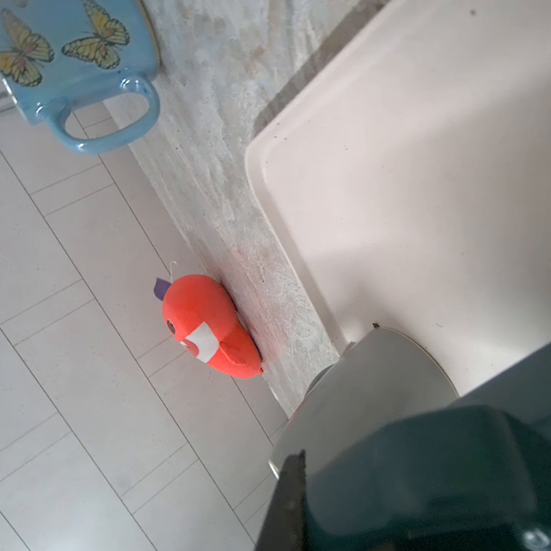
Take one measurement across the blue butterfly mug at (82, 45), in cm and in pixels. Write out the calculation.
True size ≈ 11.3 cm
Opposite edges: (7, 90), (143, 9)
Apparent size = √((143 - 7)² + (90 - 9)²) = 158 px
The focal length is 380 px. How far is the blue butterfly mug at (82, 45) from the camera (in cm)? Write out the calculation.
Depth = focal length · true size / apparent size = 380 · 11.3 / 158 = 27.2 cm
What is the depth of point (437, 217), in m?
0.169
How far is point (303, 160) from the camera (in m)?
0.231
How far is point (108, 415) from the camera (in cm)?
66.3
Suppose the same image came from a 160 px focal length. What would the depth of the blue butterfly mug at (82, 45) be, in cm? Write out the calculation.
Depth = focal length · true size / apparent size = 160 · 11.3 / 158 = 11.4 cm
